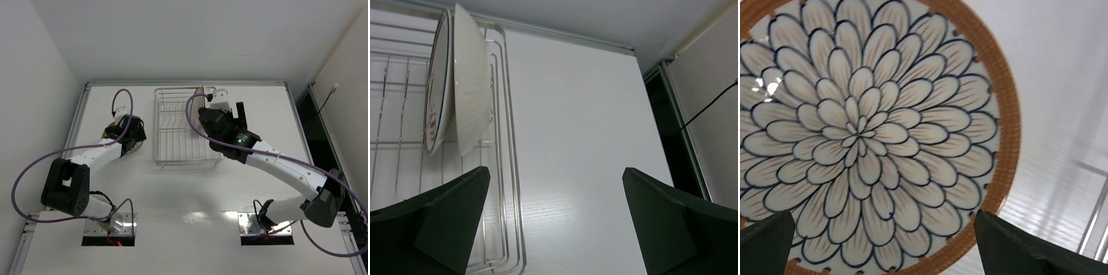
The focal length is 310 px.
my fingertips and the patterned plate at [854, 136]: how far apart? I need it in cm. 8cm
